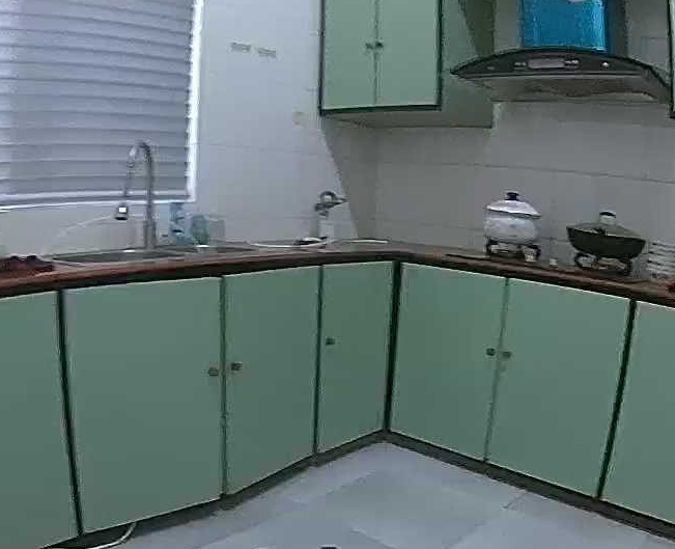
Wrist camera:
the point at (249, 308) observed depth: 1.88 metres
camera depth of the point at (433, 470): 2.27 metres
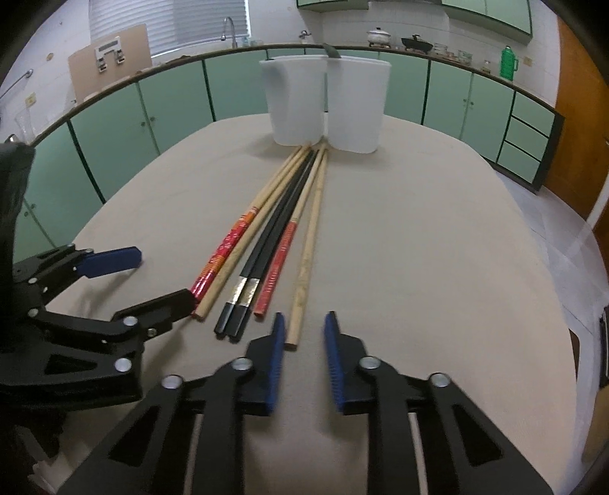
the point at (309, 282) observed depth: 0.14 metres
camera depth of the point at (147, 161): 1.06 metres
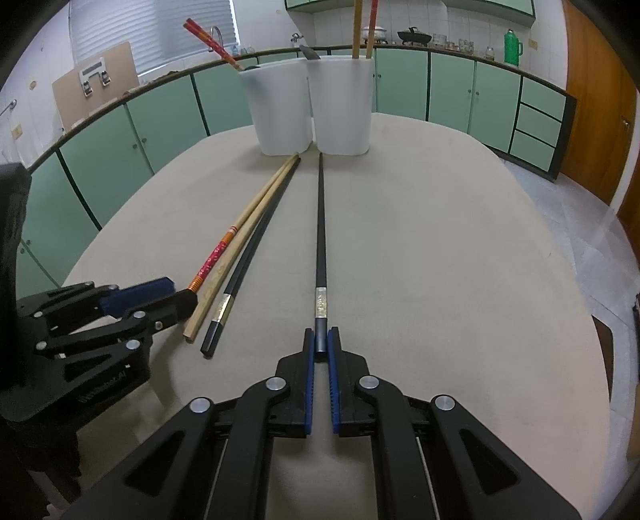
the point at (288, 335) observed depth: 0.12 metres
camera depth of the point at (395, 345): 0.11 metres
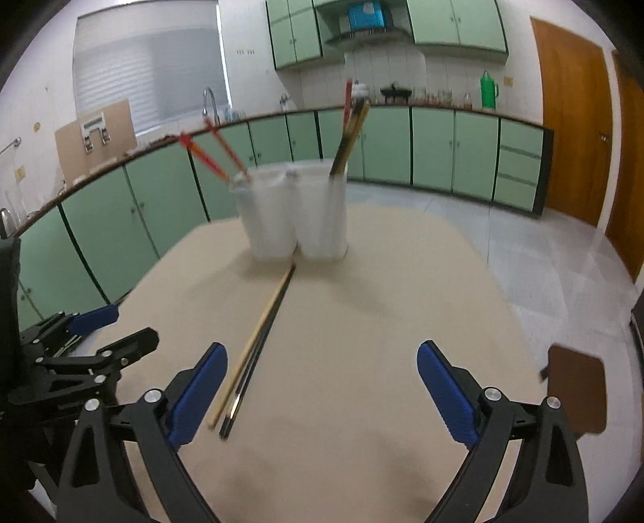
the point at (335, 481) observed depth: 0.12 metres
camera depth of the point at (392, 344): 0.21 metres
